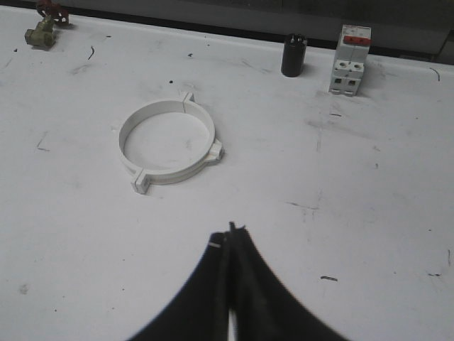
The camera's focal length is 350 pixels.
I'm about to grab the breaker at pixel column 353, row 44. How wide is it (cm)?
3.7
